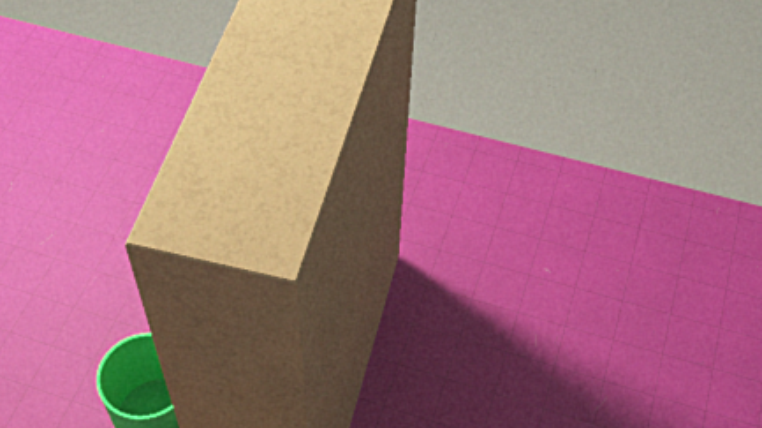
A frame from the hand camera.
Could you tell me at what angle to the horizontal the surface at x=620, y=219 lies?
Roughly 0 deg
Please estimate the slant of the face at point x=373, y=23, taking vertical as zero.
Roughly 89 deg
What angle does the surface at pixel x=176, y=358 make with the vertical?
Roughly 0 deg
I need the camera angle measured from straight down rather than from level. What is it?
Roughly 36 deg
